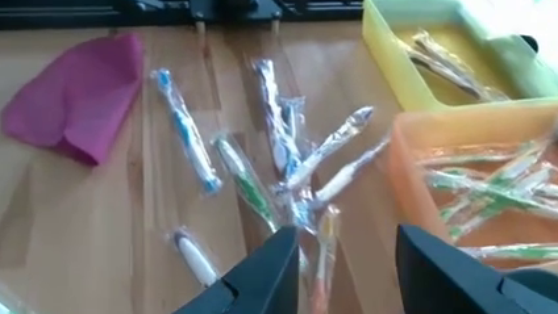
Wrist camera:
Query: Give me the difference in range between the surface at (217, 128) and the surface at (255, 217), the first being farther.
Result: Close to 3.0 inches.
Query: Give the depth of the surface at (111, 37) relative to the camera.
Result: I'd estimate 22.8 inches.
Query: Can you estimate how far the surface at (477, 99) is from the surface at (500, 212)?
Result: About 7.4 inches.
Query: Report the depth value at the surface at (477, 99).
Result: It's 21.5 inches away.
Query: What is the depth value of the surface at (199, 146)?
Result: The surface at (199, 146) sits about 17.9 inches away.
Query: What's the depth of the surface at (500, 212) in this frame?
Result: About 16.5 inches from the camera.
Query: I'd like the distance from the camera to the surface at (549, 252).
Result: Approximately 15.3 inches.
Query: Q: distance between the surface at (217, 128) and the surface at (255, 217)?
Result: 5.0 inches or so.
